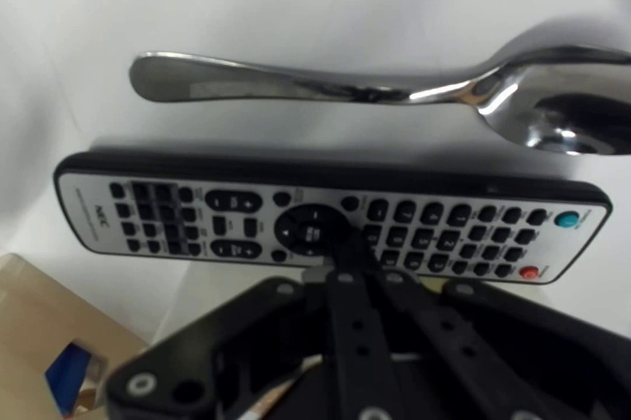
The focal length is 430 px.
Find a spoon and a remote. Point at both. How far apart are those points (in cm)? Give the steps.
Spoon: at (551, 97), depth ≈ 13.2 cm
Remote: at (156, 205), depth ≈ 16.2 cm
Difference in the image plane ≈ 13.3 cm
Depth difference = 16.2 − 13.2 = 3.0 cm
Total distance = √(difference in the image plane² + depth difference²) = √(13.3² + 3.0²) = 13.6 cm
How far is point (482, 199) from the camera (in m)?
0.15
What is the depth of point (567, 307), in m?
0.21
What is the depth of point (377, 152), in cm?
15.9
